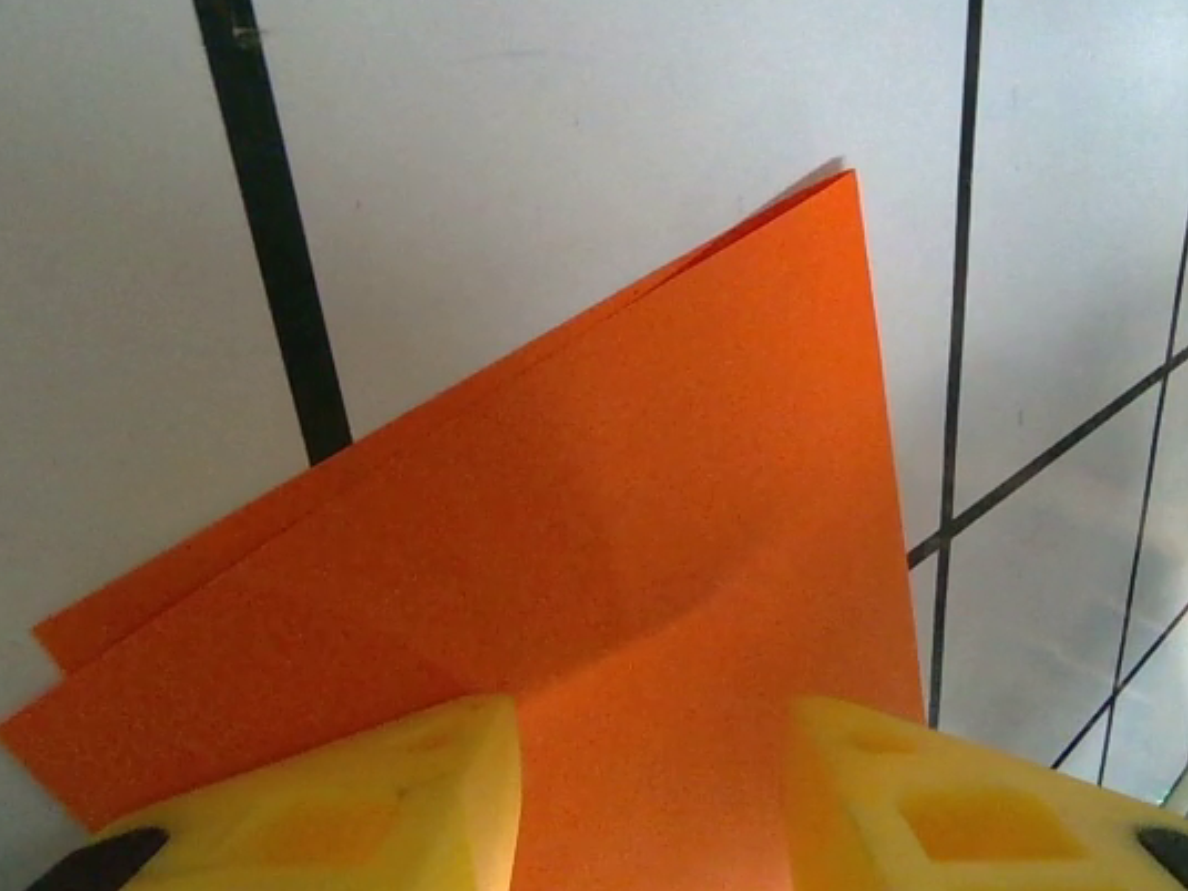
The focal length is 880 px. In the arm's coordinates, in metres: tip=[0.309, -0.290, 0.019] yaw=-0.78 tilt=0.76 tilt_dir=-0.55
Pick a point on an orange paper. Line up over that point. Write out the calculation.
Orange paper: pixel (641, 535)
Spot straight below the gripper: (589, 699)
Offset right in the picture ≈ 0.008 m
Offset up in the picture ≈ 0.018 m
Picture right, in the arm's axes = (cos(yaw), sin(yaw)) = (cos(-0.78), sin(-0.78)) = (0.711, -0.703)
Picture up, in the arm's axes = (-sin(yaw), cos(yaw)) = (0.703, 0.711)
Move = offset right * picture right + offset up * picture up = 0.008 * (0.711, -0.703) + 0.018 * (0.703, 0.711) = (0.018, 0.007) m
Goal = tip + move = (0.309, -0.290) + (0.018, 0.007) = (0.327, -0.283) m
Length of the move = sqrt(0.018^2 + 0.007^2) = 0.019 m
Lined up to begin with (within 0.02 m)? 0.019 < 0.02, so yes
